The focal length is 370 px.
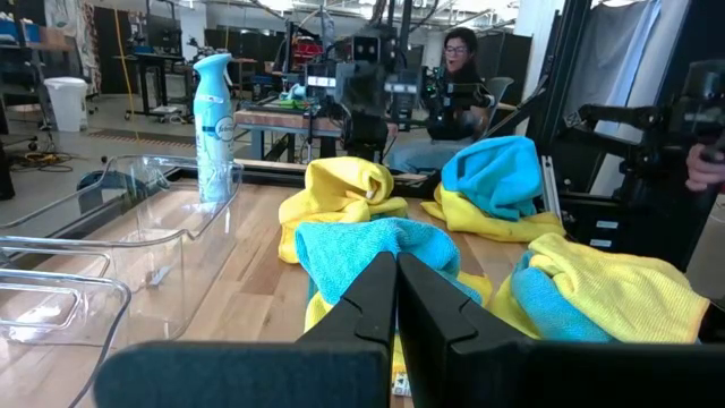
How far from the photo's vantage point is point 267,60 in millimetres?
3997

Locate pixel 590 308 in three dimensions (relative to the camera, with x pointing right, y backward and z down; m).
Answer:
(0.197, -0.317, 0.088)

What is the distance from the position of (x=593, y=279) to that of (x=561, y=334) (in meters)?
0.058

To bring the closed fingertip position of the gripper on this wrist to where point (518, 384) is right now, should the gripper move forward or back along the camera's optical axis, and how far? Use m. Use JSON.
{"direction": "back", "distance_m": 0.070}

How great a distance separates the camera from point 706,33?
0.697 meters

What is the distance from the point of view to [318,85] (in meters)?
0.595

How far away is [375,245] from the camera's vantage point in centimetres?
29.0

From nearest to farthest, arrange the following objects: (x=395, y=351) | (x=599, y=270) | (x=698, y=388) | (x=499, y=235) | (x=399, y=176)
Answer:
1. (x=698, y=388)
2. (x=395, y=351)
3. (x=599, y=270)
4. (x=499, y=235)
5. (x=399, y=176)

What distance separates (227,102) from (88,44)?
174.39 inches

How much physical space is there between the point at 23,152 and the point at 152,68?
163.1 centimetres

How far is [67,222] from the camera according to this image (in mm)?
530

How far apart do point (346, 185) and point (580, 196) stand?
56.8cm

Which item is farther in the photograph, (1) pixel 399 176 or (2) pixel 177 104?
(2) pixel 177 104

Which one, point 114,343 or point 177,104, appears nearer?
point 114,343

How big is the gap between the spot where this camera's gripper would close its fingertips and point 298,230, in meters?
0.247

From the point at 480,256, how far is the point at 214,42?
429.0cm

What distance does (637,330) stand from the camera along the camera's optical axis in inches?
11.80

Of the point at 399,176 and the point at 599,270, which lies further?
the point at 399,176

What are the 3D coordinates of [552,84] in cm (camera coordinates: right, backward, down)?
(37.0, -72.2, -24.4)

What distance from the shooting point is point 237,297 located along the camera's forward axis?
0.395m

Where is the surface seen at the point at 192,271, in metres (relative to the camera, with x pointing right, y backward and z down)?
(-0.205, -0.432, 0.075)

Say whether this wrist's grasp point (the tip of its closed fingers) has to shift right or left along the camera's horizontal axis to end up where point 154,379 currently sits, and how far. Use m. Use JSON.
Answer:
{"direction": "left", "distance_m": 0.030}

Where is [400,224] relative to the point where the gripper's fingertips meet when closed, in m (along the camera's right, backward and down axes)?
(0.018, -0.190, -0.005)

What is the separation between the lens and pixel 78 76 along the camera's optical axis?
3.810 meters

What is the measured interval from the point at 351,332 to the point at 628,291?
35.3 centimetres

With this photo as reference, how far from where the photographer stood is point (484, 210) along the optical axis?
0.620 meters

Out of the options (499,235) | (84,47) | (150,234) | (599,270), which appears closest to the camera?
(599,270)
